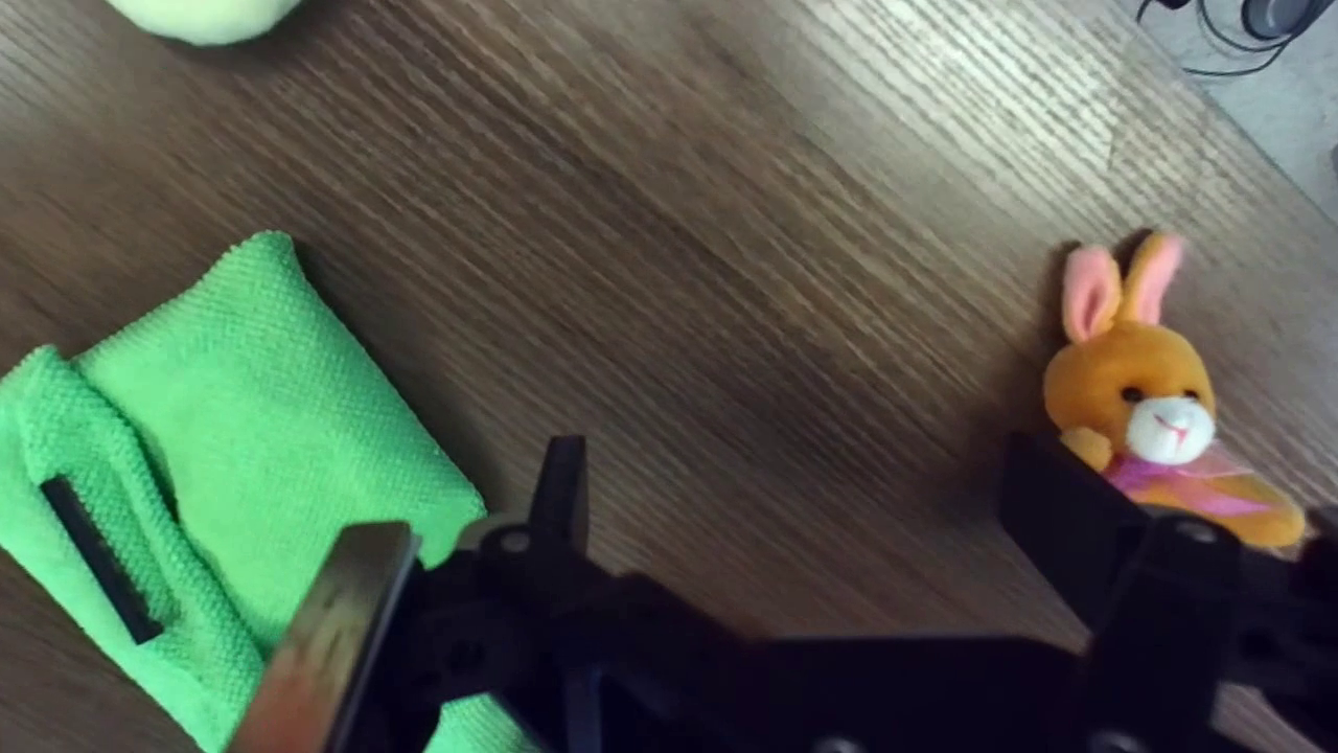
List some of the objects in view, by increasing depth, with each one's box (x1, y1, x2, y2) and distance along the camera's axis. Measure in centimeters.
orange bunny plush toy: [1043, 234, 1305, 547]; 18.7 cm
green cloth: [0, 232, 521, 753]; 19.8 cm

